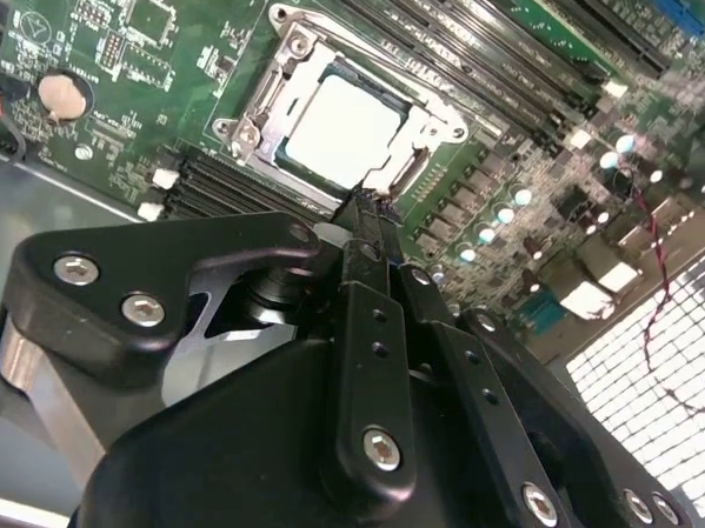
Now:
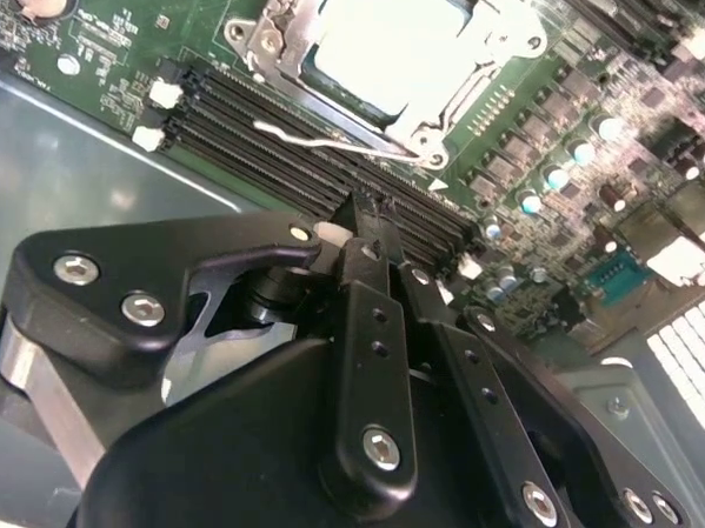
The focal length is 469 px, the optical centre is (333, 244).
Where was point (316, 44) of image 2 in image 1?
[286, 137]
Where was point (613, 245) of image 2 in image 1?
[536, 286]
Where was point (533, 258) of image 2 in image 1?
[475, 297]
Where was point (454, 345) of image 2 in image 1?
on the gripper
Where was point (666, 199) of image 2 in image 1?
[577, 248]
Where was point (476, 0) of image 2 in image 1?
[410, 104]
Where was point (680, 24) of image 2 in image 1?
[564, 123]
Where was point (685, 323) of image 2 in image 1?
[593, 351]
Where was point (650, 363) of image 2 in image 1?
[571, 384]
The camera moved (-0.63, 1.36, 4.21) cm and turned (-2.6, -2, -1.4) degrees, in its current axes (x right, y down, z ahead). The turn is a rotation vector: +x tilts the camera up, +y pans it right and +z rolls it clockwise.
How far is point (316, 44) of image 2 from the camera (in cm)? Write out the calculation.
In image 1: (286, 137)
Lens distortion: small
Without the rotation = (286, 137) rotated by (2.6, 2, 1.4) degrees = (305, 114)
Disparity in y = 114 - 44 = 70 px
Pixels from centre = 114 - 244 = -130 px
Depth = (focal length * move down - pixels from centre * move ahead) / disparity = (469 * 1.36 - (-130) * 4.21) / 70 = (637.84 - (-547.3)) / 70 = 1185.14 / 70 = 16.9 cm
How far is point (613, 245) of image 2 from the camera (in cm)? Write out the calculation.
In image 1: (536, 286)
Lens distortion: small
Without the rotation = (536, 286) rotated by (2.6, 2, 1.4) degrees = (554, 270)
Disparity in x = 554 - 613 = -59 px
Pixels from centre = 554 - 333 = 221 px
Depth = (focal length * move right - pixels from centre * move ahead) / disparity = (469 * (-0.63) - 221 * 4.21) / (-59) = (-295.47 - 930.41) / (-59) = -1225.88 / (-59) = 20.8 cm
